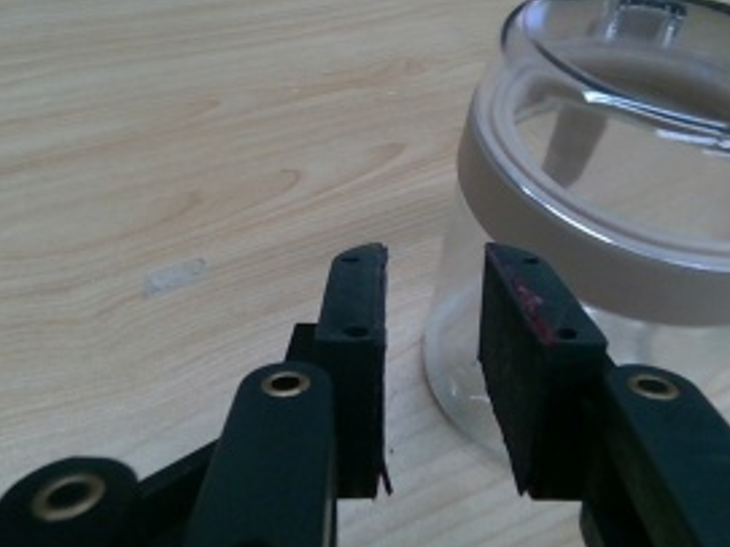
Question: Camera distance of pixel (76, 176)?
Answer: Roughly 239 millimeters from the viewpoint.

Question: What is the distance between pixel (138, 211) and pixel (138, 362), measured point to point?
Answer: About 69 millimeters.

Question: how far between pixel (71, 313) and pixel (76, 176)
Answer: Best guess: 71 millimeters.

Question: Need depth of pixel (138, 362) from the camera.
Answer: Somewhere near 185 millimeters.

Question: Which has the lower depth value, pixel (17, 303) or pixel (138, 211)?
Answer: Closer: pixel (17, 303)

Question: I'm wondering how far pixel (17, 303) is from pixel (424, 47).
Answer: Approximately 237 millimeters.

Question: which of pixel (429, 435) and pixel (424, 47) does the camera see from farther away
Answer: pixel (424, 47)

